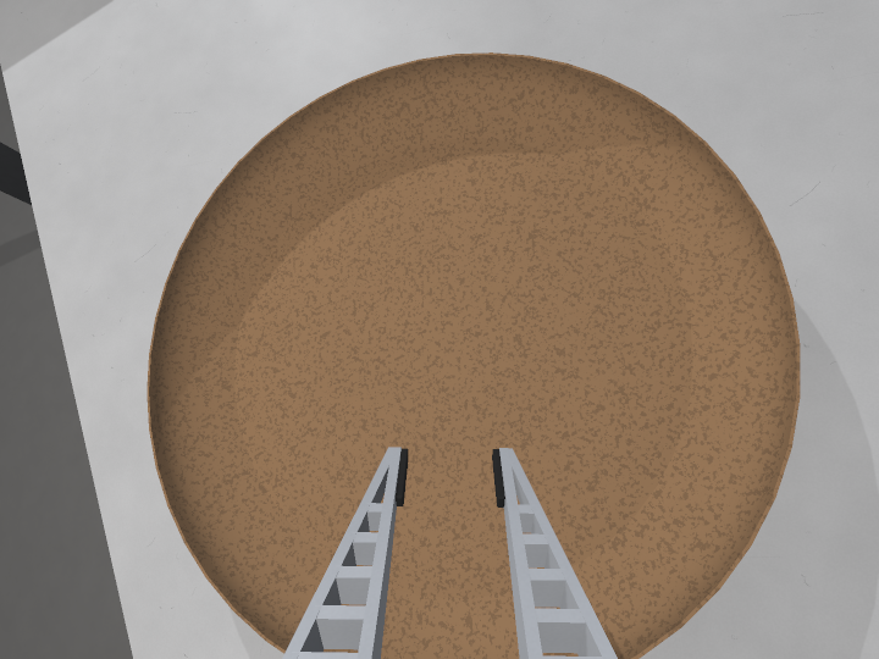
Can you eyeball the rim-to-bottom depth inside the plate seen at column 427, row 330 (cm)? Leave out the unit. 2.6
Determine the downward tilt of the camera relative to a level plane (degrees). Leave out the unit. 72
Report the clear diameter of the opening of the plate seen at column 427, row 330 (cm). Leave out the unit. 26.6
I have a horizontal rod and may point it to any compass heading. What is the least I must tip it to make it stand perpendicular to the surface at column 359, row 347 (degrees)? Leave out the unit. 90
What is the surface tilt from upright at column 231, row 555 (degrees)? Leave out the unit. 40
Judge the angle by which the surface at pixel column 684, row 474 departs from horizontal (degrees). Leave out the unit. 25
